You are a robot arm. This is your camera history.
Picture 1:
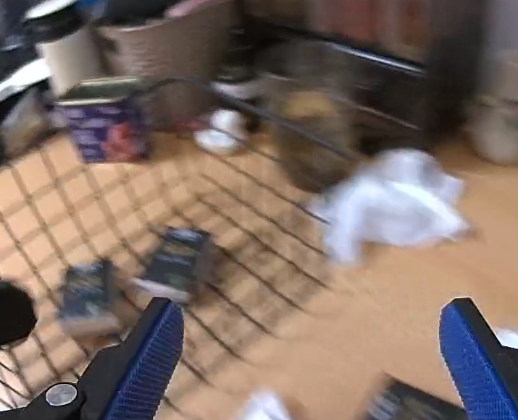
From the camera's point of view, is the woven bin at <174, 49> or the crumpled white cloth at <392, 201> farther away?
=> The woven bin, it's more distant.
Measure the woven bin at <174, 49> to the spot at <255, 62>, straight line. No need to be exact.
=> I'd say 9 cm.
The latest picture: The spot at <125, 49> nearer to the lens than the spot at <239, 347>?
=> Nope.
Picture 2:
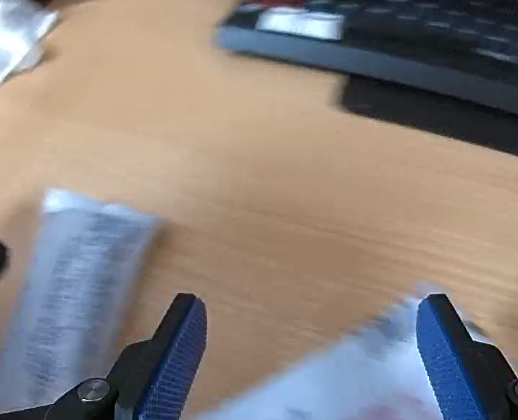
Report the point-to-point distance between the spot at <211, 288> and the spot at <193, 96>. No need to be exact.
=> 13 cm or so.
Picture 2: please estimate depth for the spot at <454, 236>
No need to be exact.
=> Around 18 cm.
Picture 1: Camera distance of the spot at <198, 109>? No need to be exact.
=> Around 53 cm.
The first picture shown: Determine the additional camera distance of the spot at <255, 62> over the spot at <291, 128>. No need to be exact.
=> The spot at <255, 62> sits 9 cm further back.
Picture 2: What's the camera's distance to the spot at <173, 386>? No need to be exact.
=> Roughly 9 cm from the viewpoint.
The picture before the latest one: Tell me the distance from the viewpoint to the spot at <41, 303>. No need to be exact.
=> Estimated at 36 cm.
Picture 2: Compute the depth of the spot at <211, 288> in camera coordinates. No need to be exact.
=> 18 cm.
